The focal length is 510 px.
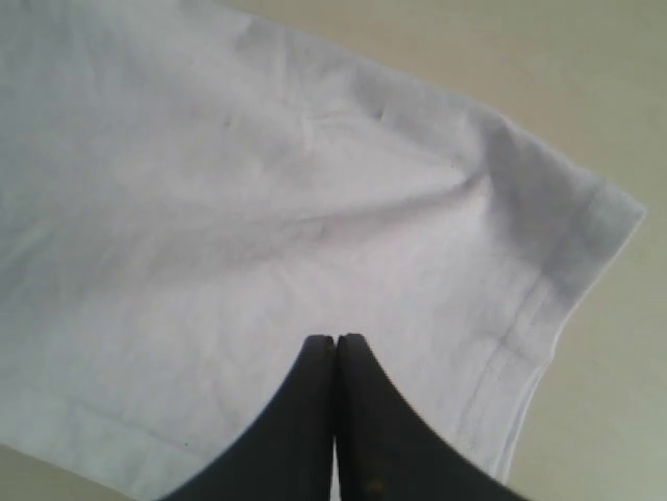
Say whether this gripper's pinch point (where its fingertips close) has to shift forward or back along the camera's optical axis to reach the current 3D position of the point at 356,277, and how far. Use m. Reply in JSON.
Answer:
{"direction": "forward", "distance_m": 0.122}

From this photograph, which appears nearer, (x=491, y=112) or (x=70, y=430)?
(x=70, y=430)

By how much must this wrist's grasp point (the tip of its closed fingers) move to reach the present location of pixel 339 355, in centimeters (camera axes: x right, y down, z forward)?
(0.0, -0.9, -1.7)

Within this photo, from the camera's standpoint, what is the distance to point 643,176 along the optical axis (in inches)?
10.15

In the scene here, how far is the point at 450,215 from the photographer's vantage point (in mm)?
249

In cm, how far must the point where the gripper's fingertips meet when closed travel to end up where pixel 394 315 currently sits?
12.4

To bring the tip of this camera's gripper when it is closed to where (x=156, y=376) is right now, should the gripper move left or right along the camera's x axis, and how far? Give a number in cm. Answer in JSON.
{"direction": "left", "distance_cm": 7.7}

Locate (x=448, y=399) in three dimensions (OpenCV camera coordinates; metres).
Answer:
(0.054, 0.078, 0.238)

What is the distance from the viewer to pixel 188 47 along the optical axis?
235mm

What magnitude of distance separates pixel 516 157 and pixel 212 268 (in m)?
0.157

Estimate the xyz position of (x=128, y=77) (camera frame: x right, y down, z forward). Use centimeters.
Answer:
(-9.0, -6.8, 22.9)

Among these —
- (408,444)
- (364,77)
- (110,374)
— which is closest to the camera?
(408,444)

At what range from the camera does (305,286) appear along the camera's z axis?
237mm

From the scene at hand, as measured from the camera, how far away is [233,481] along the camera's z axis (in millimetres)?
64

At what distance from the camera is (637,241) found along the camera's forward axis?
253mm

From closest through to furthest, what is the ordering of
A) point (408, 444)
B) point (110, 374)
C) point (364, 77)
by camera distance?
point (408, 444), point (110, 374), point (364, 77)

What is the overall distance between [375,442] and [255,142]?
178 millimetres

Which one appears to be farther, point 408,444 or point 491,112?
point 491,112

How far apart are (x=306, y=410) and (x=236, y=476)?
2.0 cm

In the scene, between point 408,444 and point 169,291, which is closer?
point 408,444

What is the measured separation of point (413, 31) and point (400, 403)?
21.9 centimetres

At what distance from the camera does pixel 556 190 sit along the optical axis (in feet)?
0.834

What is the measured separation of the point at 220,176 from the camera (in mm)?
230

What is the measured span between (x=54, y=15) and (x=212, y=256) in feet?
0.405

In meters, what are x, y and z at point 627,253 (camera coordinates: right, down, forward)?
(0.144, 0.011, 0.252)

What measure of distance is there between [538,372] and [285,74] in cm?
18.3

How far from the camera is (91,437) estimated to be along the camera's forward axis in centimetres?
22.4
